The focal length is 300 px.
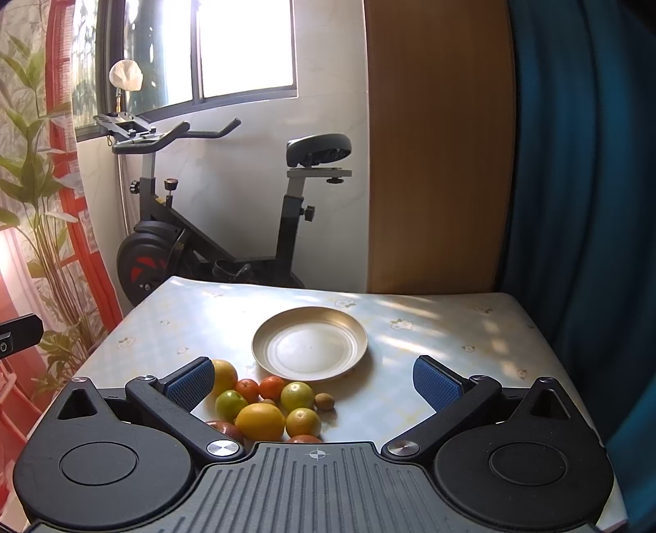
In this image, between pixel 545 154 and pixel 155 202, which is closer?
pixel 545 154

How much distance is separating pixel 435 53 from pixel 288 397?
656mm

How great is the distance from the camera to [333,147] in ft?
2.545

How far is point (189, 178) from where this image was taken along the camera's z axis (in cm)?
126.3

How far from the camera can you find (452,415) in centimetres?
6.7

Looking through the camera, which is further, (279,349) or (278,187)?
(278,187)

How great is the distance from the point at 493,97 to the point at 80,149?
150.2 centimetres

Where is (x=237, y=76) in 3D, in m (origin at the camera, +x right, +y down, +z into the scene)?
(-0.352, -0.968, 1.128)

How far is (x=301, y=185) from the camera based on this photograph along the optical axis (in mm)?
942

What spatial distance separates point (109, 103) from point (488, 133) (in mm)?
1714

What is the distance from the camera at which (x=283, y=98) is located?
103.7 centimetres

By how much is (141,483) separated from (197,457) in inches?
0.63

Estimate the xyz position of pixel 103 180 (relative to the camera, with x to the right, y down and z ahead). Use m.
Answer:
(-1.003, -0.506, 1.134)

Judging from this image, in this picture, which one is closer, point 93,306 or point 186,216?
point 93,306

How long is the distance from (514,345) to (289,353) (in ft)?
1.388

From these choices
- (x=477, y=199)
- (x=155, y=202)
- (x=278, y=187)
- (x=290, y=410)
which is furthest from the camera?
(x=278, y=187)

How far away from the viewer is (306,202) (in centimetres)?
125.3

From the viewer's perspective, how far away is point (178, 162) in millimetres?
1224

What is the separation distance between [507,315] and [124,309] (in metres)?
1.522

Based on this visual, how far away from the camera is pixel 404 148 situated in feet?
1.782

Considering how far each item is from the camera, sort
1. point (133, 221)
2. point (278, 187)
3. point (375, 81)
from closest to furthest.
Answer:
point (375, 81)
point (278, 187)
point (133, 221)

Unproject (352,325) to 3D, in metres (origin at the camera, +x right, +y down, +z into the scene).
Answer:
(0.069, 0.070, 0.552)

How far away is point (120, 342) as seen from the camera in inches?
21.76
